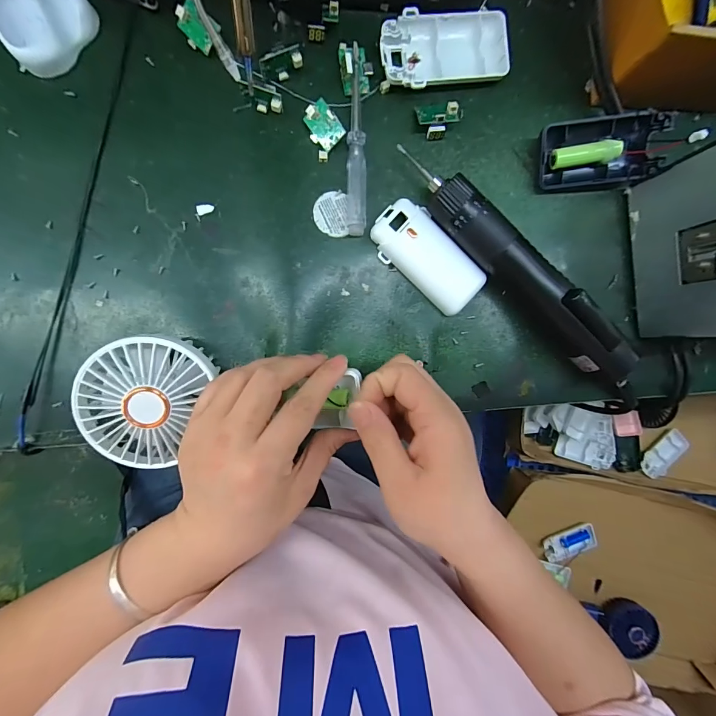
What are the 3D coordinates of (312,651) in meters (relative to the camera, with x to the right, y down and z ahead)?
(-0.024, 0.155, 0.192)

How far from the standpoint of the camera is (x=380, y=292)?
0.287 metres

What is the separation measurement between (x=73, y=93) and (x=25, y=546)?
1231 mm

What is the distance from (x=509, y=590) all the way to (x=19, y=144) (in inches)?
17.72

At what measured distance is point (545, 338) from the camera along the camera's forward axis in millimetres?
293

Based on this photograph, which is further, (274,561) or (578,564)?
(578,564)

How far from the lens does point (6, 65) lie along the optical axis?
0.841 ft

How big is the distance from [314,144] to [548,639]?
385mm

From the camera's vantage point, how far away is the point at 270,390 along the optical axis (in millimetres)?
206

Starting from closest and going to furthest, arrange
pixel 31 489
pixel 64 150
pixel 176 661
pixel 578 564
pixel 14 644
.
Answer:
pixel 176 661
pixel 14 644
pixel 64 150
pixel 578 564
pixel 31 489

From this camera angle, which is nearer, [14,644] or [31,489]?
[14,644]

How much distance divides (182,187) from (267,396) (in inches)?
7.13

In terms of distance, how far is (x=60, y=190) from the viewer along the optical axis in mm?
263

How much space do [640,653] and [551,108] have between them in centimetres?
85.4

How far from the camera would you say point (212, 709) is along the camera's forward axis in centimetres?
16.3

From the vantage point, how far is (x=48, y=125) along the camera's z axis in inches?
10.30

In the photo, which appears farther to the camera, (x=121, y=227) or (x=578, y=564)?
(x=578, y=564)

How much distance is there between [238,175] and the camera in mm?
273

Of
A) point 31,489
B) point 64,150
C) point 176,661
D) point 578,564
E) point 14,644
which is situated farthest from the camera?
point 31,489

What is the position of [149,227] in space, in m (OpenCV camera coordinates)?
(-0.155, -0.097, 0.270)

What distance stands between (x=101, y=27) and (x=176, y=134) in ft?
0.282

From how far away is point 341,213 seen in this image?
280 mm

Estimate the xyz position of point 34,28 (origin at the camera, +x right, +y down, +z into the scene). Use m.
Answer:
(-0.221, -0.225, 0.248)
